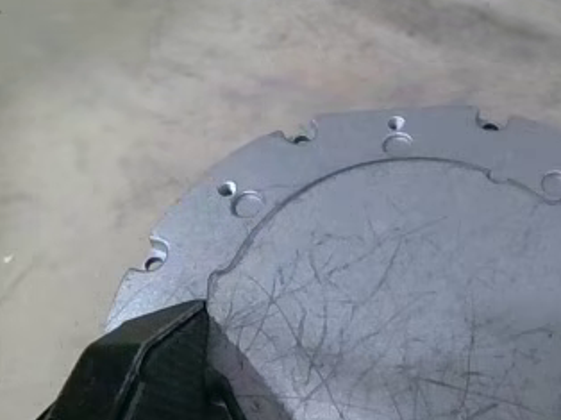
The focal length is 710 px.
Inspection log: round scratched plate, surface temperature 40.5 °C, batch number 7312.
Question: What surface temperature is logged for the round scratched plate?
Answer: The logged surface temperature of the plate is 40.5 °C.

Question: depth check: point column 320, row 184 vs point column 535, row 356, which is farther
Tell me briefly.
Answer: Point column 320, row 184.

Question: What is the true 3D distance from point column 476, row 99 to the spot at column 426, row 354? Answer in a sentence.
Answer: It comes to 104 millimeters.

Question: What's the distance to point column 66, row 156 from the camera position? Tell me briefly.
Answer: Around 184 millimeters.

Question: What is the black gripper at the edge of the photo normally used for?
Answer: Grasping and holding objects

Question: Order point column 70, row 324 and point column 402, row 235 by distance to the camera: which is closest? Tell me briefly.
Answer: Point column 402, row 235, it seems.

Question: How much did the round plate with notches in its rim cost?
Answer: Can't tell from the photo

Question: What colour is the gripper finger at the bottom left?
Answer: Black

